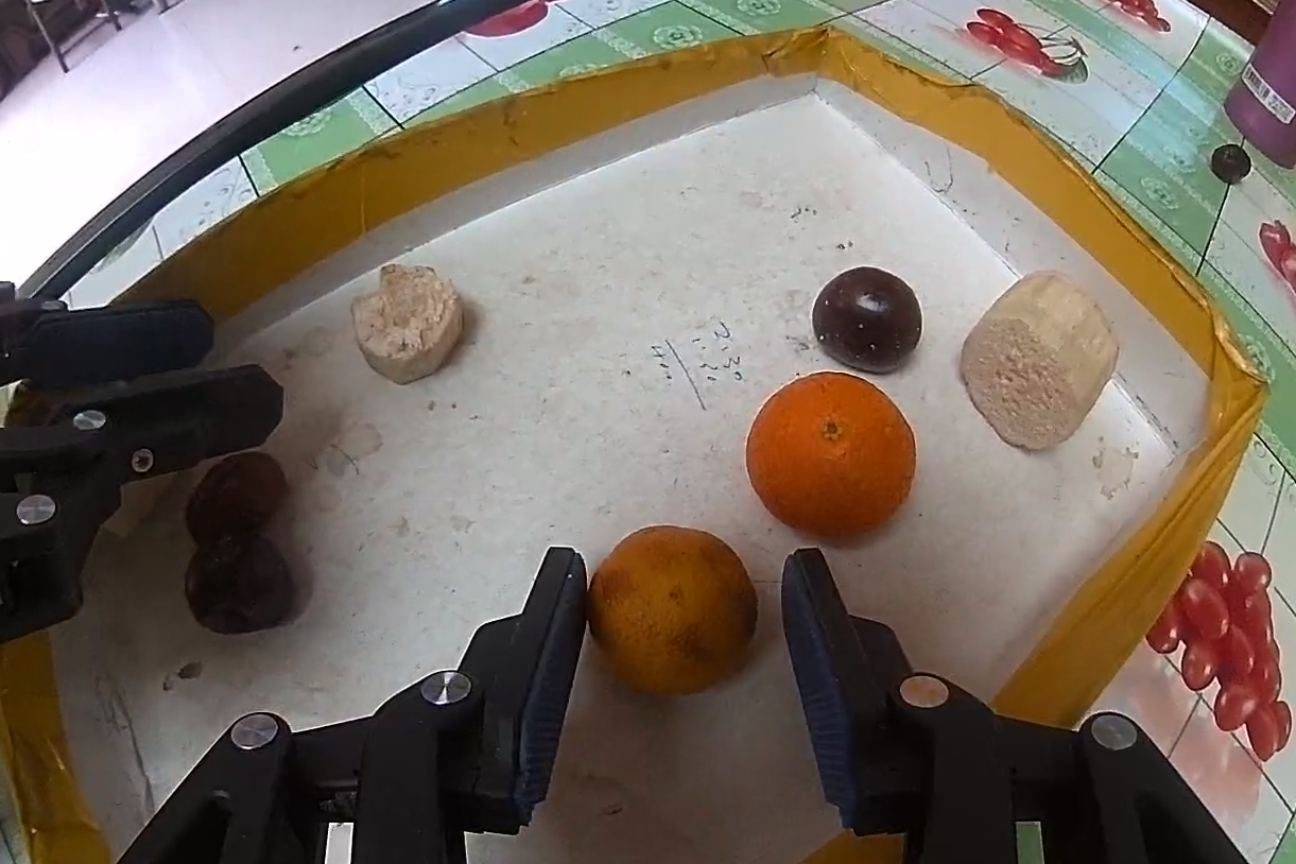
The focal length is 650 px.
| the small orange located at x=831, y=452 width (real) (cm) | 3.4 |
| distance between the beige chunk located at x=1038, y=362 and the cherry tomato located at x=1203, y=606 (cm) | 9.1 |
